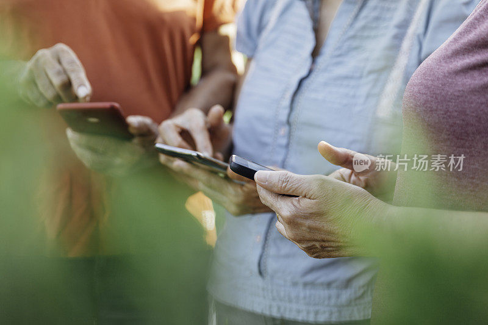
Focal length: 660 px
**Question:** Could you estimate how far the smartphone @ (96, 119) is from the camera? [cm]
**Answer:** About 105 cm

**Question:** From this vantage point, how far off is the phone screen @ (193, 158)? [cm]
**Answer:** About 99 cm

